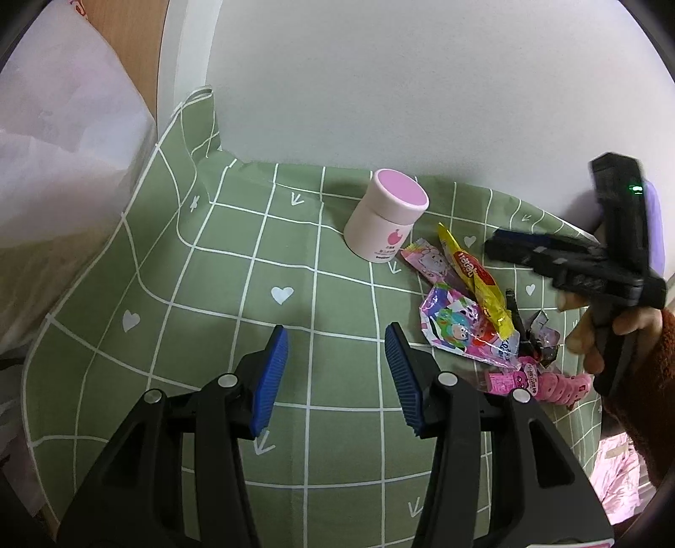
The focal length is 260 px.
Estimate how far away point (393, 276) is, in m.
0.234
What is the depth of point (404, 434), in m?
0.149
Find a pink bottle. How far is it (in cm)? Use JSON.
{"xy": [378, 227], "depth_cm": 21.0}
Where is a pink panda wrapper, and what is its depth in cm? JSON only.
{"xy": [455, 326], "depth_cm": 21.4}
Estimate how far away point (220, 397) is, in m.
0.067
